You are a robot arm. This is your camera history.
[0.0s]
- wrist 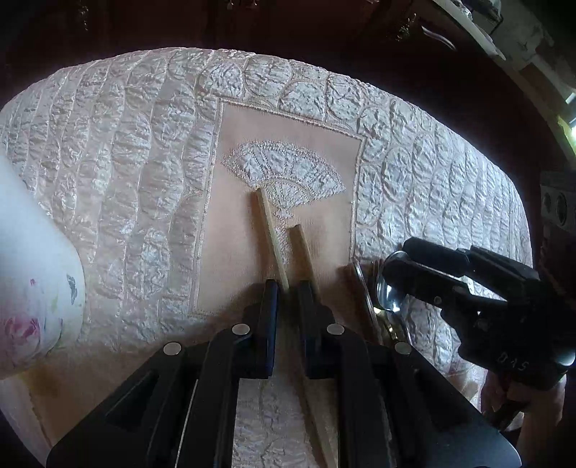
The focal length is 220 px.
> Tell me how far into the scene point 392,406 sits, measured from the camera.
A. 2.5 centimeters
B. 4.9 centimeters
B. 4.9 centimeters
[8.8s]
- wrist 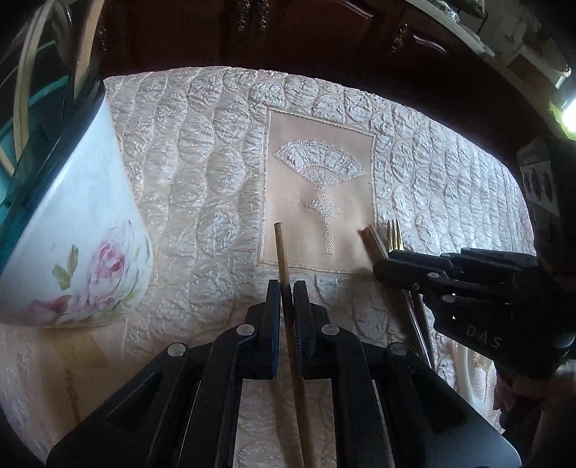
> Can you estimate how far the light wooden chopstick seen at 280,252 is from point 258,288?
2.7 centimeters
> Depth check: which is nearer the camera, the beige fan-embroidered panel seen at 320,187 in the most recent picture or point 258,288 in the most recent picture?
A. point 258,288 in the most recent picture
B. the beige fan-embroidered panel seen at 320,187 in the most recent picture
A. point 258,288 in the most recent picture
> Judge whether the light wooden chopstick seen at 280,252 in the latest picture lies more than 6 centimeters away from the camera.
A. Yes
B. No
A. Yes
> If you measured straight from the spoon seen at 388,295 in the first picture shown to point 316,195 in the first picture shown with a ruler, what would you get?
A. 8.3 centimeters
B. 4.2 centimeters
A. 8.3 centimeters
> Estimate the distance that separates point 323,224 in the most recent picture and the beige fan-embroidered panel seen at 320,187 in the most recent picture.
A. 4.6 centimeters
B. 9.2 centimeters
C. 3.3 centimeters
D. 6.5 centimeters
C. 3.3 centimeters
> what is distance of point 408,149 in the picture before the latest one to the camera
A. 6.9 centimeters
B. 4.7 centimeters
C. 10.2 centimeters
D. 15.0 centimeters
D. 15.0 centimeters
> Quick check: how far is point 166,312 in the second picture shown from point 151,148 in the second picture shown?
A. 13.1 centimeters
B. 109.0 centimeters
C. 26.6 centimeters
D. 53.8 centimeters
A. 13.1 centimeters
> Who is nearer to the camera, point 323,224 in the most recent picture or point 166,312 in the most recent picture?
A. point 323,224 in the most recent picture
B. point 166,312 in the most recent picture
B. point 166,312 in the most recent picture
